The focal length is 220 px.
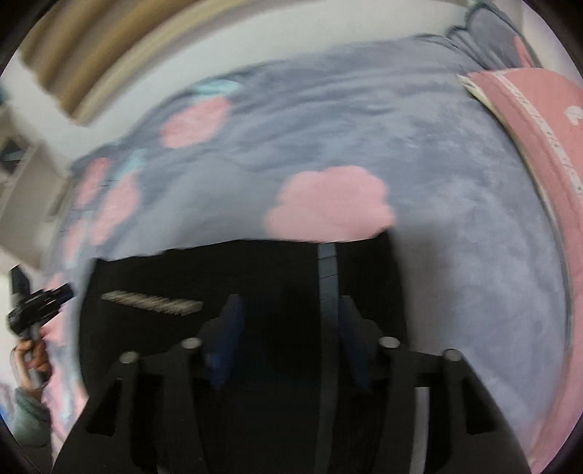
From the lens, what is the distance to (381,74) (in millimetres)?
323

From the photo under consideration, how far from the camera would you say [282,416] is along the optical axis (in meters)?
0.174

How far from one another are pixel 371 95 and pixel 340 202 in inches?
9.14

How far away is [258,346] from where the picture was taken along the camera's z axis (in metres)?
0.206

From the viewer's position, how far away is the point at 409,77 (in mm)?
300

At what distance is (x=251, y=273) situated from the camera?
0.787 feet

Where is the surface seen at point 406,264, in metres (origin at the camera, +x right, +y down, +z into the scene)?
(0.123, 0.022, 0.219)

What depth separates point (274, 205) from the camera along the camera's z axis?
0.991 ft

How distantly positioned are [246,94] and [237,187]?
27.4 centimetres

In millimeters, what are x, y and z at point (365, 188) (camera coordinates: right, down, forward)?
(92, -69, 266)

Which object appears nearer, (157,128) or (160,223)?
(160,223)

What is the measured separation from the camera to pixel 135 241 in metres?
0.384

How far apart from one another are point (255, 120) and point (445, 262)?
39.9cm

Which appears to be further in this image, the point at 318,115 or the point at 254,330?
the point at 318,115

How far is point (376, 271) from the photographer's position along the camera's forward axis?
22.5 centimetres

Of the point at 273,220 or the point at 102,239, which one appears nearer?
the point at 273,220

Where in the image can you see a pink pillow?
[539, 146]

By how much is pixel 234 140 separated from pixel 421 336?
431mm
